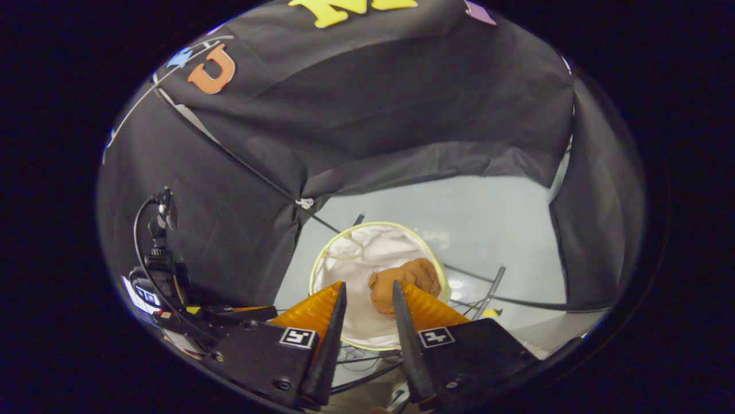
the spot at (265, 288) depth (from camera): 122.4 cm
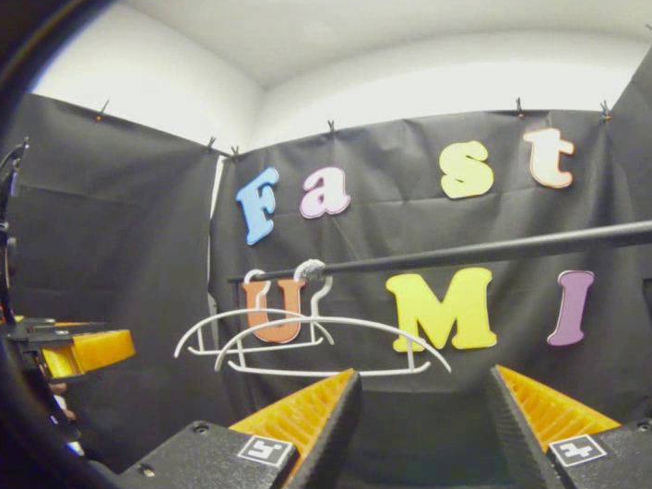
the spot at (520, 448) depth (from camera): 6.6 cm
